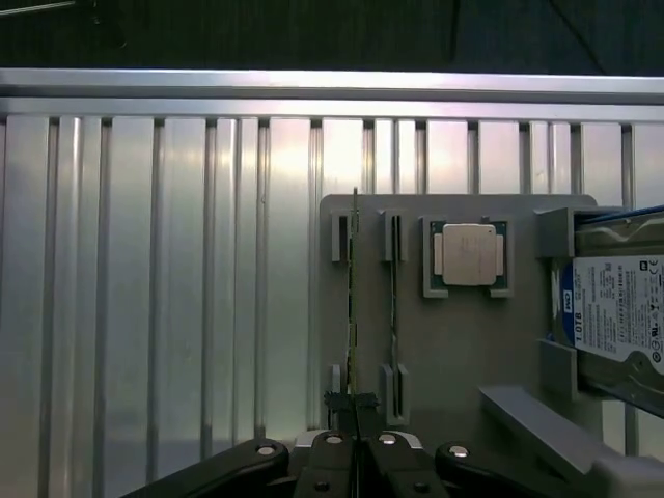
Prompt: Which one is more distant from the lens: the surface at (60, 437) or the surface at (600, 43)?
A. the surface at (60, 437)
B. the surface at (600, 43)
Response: B.

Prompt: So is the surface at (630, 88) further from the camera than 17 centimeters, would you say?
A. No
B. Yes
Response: B.

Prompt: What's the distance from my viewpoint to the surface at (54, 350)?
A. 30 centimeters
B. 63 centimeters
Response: A.

